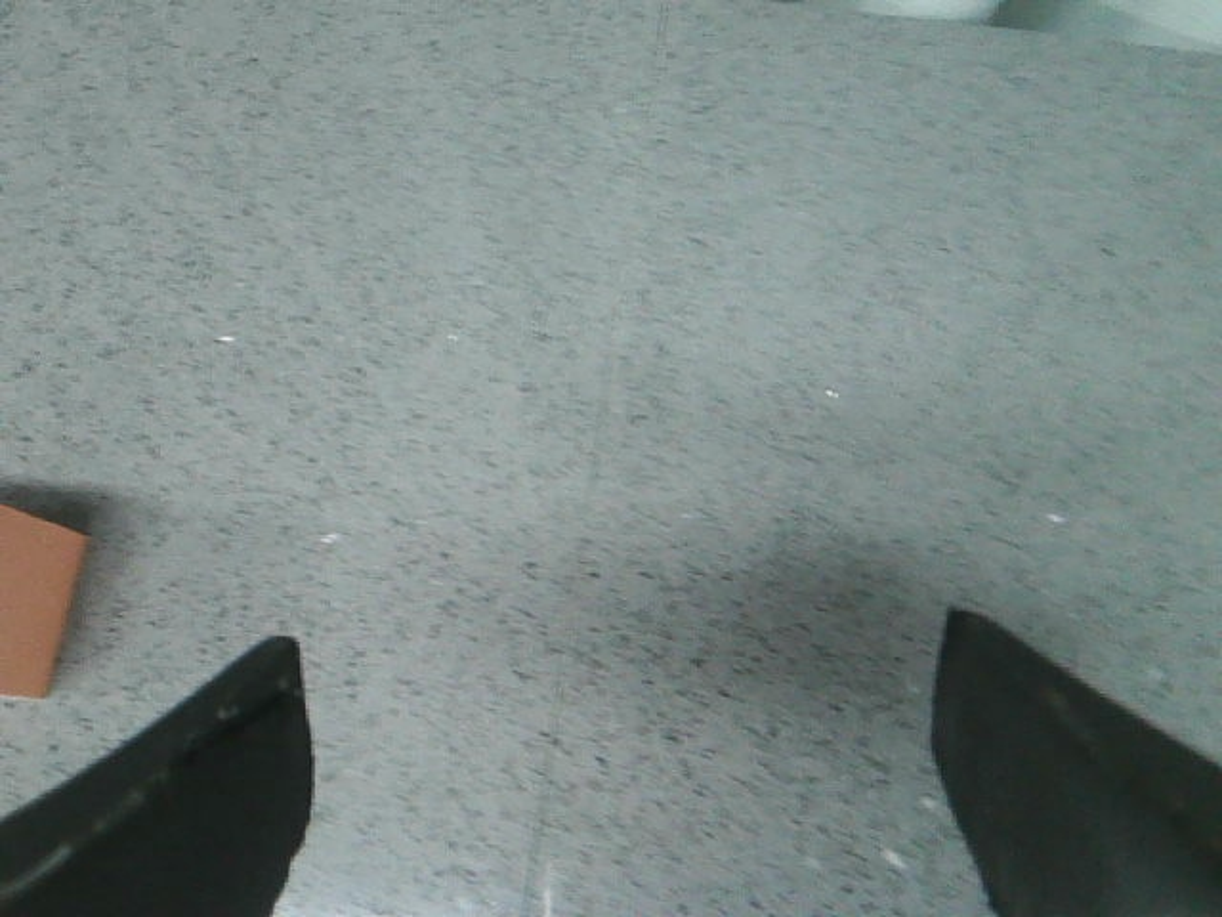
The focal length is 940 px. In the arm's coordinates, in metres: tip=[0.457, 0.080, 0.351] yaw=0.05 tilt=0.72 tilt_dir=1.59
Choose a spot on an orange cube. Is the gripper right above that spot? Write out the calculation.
Orange cube: pixel (39, 598)
Spot straight below the gripper: (609, 762)
Offset right in the picture ≈ -0.196 m
Offset up in the picture ≈ 0.056 m
Picture right, in the arm's axes = (cos(yaw), sin(yaw)) = (cos(0.05), sin(0.05)) = (0.999, 0.050)
Picture up, in the arm's axes = (-sin(yaw), cos(yaw)) = (-0.050, 0.999)
Move = offset right · picture right + offset up · picture up = -0.196 · (0.999, 0.050) + 0.056 · (-0.050, 0.999) = (-0.199, 0.046) m
Goal = tip + move = (0.457, 0.080) + (-0.199, 0.046) = (0.258, 0.126) m
Length of the move = √((-0.199)² + 0.046²) = 0.204 m
Lined up (within 0.02 m)? 0.204 ≥ 0.02, so no
